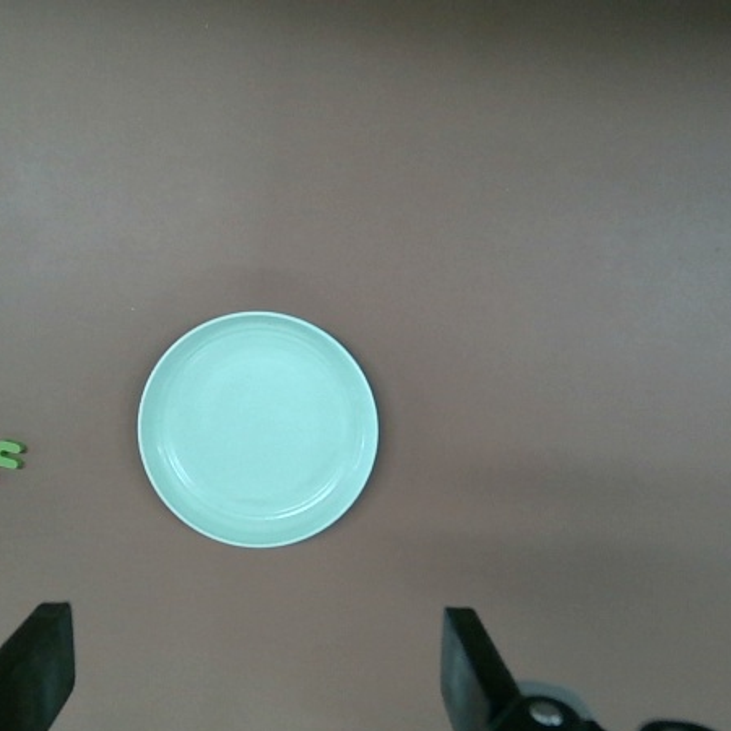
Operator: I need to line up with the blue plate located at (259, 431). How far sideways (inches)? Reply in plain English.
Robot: 1.0 inches left, roughly.
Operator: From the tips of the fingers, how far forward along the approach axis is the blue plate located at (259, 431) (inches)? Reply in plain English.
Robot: 14.8 inches more.
